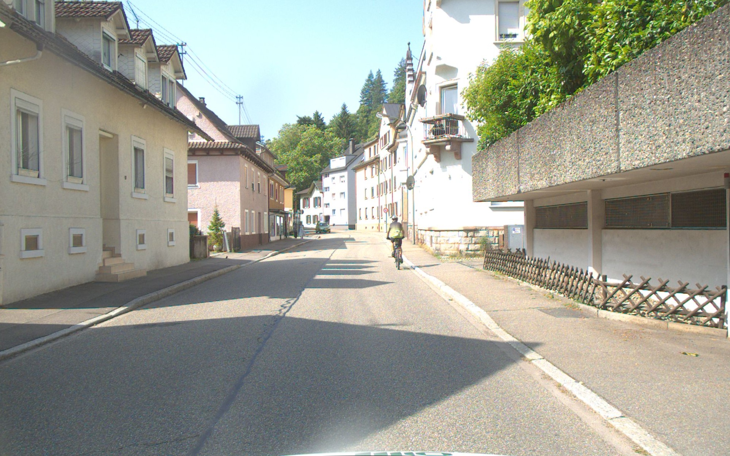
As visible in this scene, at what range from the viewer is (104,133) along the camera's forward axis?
1720cm

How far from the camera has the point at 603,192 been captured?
13.2m

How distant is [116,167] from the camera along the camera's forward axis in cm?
1800

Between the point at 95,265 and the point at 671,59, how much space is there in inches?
566

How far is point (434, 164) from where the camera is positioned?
2762cm

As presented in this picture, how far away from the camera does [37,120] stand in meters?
13.6

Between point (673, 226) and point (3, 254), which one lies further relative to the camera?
point (3, 254)

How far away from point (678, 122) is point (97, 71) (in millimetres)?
12596

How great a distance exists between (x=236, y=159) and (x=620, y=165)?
29.5 meters

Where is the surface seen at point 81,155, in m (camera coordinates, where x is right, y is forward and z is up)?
(-7.37, 15.66, 1.66)

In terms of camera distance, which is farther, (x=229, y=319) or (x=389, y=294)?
(x=389, y=294)

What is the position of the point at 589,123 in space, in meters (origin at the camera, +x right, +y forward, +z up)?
(3.33, 9.33, 1.46)

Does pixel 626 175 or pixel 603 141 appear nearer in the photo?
pixel 603 141

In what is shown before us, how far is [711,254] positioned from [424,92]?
24.7 m

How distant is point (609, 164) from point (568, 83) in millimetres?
2708

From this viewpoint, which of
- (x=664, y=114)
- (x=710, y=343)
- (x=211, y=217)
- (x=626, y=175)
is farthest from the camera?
(x=211, y=217)

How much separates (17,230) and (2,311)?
1.71 metres

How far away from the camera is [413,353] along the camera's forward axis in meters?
7.34

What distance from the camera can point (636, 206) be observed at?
38.8ft

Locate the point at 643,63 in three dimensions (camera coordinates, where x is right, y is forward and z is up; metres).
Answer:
(3.35, 7.54, 1.88)

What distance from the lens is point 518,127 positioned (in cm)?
1403

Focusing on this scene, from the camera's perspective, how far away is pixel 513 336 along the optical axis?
8.29m

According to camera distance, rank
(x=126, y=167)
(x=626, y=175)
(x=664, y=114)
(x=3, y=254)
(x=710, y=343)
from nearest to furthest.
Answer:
1. (x=664, y=114)
2. (x=710, y=343)
3. (x=626, y=175)
4. (x=3, y=254)
5. (x=126, y=167)
